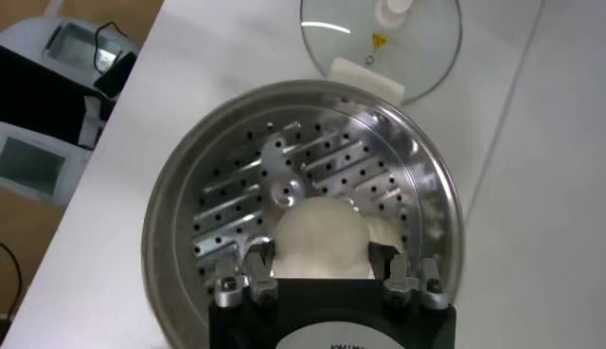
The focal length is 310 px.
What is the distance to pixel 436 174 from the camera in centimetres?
29.8

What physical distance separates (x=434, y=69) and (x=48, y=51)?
1108 mm

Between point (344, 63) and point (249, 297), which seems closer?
point (249, 297)

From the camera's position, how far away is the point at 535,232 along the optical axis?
1.784ft

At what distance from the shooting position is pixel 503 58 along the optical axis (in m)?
0.552

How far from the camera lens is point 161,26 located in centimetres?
48.7

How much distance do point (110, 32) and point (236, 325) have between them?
116.0 centimetres

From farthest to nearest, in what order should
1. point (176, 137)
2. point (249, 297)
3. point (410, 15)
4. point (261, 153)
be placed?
point (410, 15) > point (176, 137) > point (261, 153) > point (249, 297)

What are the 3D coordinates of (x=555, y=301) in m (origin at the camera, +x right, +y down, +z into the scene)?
(0.439, 0.220, 0.542)

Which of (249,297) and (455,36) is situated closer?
(249,297)

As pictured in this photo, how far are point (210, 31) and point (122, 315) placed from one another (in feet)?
1.497

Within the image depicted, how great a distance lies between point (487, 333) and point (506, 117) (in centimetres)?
37.7

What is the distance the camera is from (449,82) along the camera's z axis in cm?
53.8

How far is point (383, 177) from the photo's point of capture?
14.48 inches

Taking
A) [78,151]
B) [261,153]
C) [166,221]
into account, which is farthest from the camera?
[78,151]

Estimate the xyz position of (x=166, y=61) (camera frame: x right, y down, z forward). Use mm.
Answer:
(-221, -180, 485)

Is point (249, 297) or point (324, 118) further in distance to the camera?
point (324, 118)

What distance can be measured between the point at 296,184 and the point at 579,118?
567 millimetres

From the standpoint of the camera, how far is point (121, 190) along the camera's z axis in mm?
468

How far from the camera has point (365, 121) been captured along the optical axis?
358 mm

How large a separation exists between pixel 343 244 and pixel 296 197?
0.128 metres

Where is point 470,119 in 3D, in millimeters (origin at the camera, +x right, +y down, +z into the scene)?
(286, -99, 540)

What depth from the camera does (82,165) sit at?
919 millimetres
